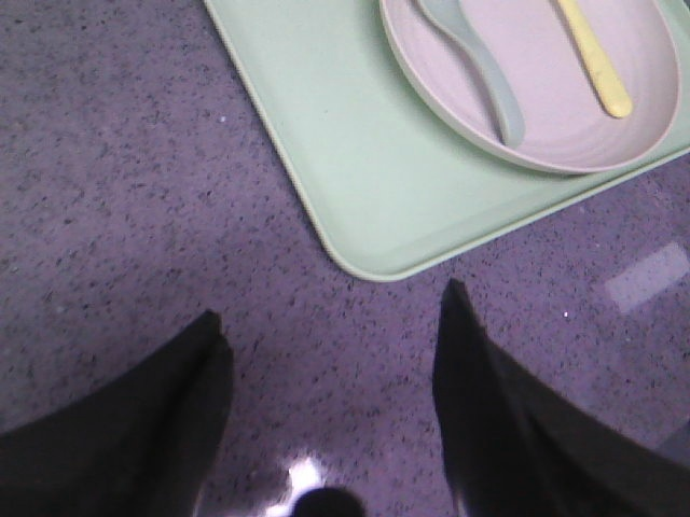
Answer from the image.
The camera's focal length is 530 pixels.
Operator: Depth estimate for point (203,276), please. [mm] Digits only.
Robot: 264
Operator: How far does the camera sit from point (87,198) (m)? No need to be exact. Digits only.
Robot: 0.26
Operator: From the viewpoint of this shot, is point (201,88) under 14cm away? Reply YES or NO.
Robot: NO
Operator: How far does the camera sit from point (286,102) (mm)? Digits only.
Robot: 311
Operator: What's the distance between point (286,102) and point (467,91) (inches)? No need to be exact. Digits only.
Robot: 5
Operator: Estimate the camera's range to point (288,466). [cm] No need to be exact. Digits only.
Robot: 24
